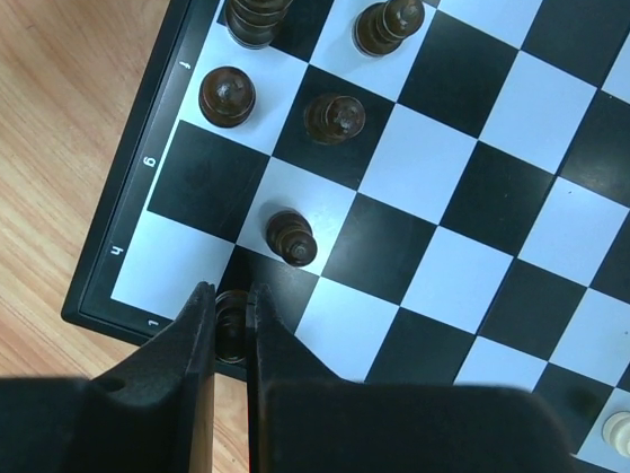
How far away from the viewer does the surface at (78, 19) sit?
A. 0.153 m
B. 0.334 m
A. 0.153 m
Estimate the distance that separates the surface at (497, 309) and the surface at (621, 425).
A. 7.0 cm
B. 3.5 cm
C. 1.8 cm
A. 7.0 cm
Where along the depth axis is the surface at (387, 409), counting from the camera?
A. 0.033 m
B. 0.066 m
A. 0.033 m
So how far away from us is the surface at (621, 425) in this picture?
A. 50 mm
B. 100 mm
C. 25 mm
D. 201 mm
D. 201 mm
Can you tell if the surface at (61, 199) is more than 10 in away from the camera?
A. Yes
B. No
B. No
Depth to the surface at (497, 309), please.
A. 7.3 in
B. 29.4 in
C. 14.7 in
A. 7.3 in
